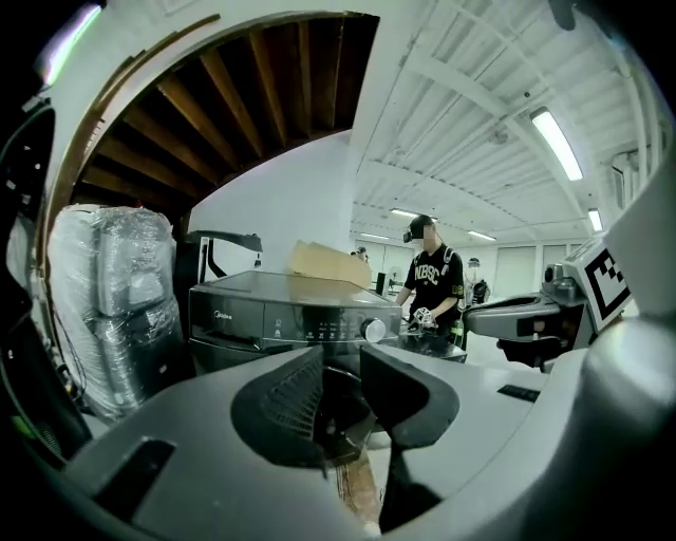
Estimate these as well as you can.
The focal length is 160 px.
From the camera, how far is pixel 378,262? I'd estimate 5.64 meters.
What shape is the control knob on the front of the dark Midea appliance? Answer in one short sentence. The knob is round.
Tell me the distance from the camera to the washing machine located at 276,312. Close to 0.34 meters.
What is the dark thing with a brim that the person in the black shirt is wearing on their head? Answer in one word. Cap
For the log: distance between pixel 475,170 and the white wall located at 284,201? Roughly 2.68 meters in a straight line.
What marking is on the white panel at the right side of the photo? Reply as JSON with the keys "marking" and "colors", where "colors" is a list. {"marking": "square fiducial tag", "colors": ["black", "white"]}
